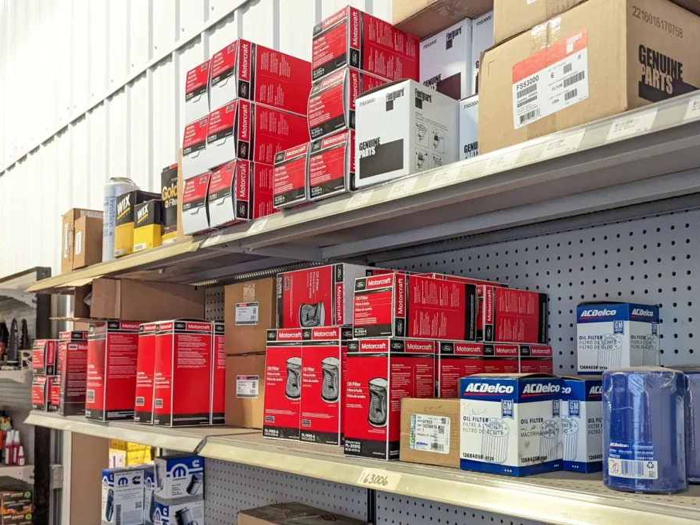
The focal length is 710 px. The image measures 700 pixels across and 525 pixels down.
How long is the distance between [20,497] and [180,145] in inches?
98.4

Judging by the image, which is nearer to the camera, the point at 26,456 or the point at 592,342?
the point at 592,342

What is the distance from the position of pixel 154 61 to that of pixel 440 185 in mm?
2786

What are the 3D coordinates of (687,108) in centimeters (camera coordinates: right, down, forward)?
(45, -20, 93)

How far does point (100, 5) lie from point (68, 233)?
71.5 inches

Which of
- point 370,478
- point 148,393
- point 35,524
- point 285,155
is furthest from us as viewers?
point 35,524

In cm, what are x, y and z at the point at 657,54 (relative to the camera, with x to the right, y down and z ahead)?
(48, -33, 110)

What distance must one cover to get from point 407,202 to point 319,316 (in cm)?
49

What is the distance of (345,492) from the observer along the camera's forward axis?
2.16 meters

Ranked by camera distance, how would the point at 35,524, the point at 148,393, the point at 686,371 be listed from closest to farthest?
1. the point at 686,371
2. the point at 148,393
3. the point at 35,524

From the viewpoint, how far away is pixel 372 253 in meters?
2.18

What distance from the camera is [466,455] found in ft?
4.05

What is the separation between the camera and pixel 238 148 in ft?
6.33

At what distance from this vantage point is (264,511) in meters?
2.15

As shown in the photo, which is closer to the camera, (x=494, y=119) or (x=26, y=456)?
(x=494, y=119)

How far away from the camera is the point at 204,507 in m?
2.76

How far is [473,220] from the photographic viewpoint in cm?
174

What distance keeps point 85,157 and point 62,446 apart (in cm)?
176

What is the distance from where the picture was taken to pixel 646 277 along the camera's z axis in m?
1.48

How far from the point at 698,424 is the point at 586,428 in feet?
0.63

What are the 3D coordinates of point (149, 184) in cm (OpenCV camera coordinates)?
(-103, -40, 362)

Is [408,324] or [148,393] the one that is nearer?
[408,324]

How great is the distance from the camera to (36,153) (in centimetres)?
515
